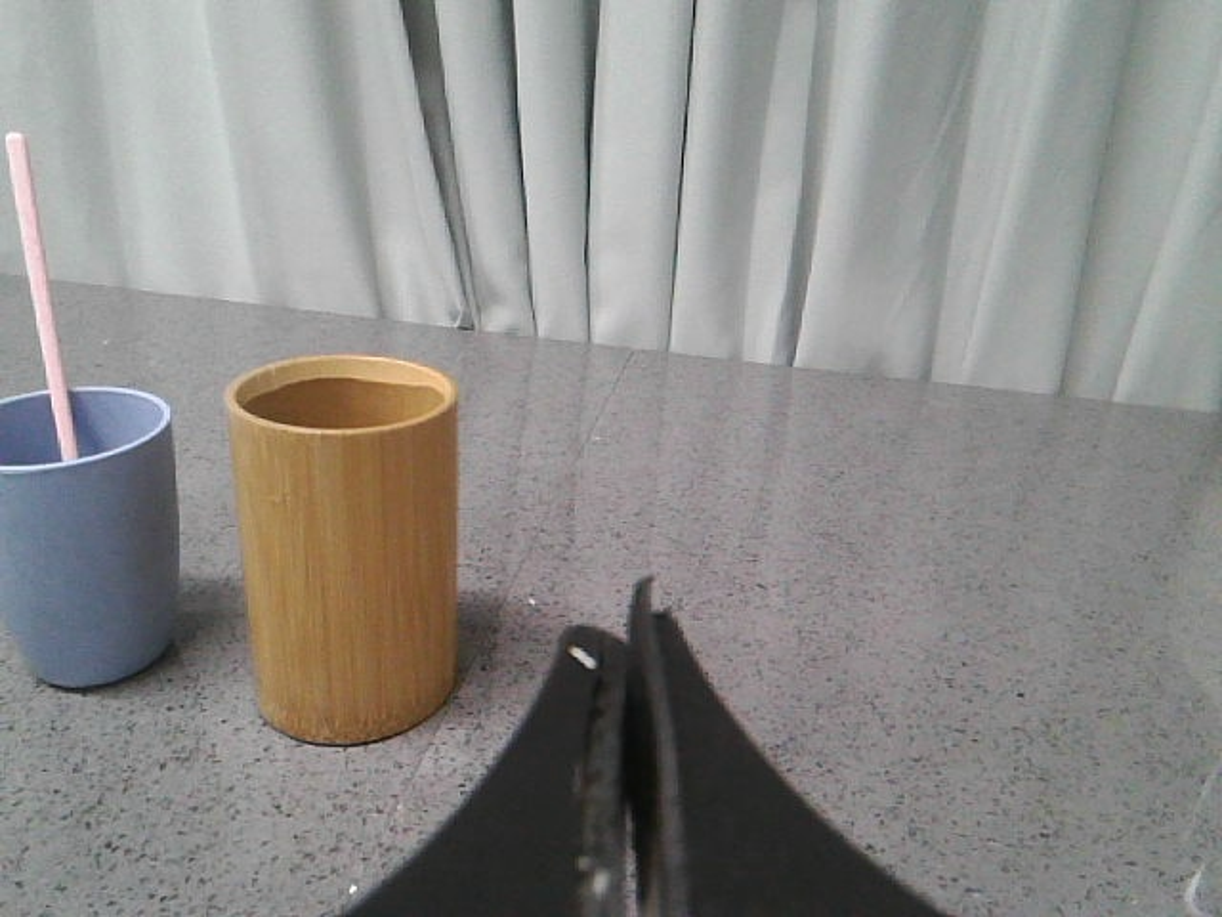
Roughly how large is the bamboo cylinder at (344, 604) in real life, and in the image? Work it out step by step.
Actual size ≈ 15.0 cm
Opposite edges: (339, 355), (347, 741)
Size in the image = √((347 - 339)² + (741 - 355)²) = 386 px
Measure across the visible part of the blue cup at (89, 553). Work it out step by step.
Actual size ≈ 12.0 cm
Opposite edges: (89, 388), (89, 684)
Size in the image = 684 - 388 = 296 px
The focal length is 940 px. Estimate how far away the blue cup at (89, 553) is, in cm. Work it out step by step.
Distance = focal length · actual size / size in the image = 940 · 12.0 / 296 = 38.1 cm
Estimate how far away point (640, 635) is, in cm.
10.7
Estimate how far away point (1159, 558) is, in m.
0.533
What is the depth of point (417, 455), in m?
0.328
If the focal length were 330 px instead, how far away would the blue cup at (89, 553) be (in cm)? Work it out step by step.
Distance = focal length · actual size / size in the image = 330 · 12.0 / 296 = 13.4 cm
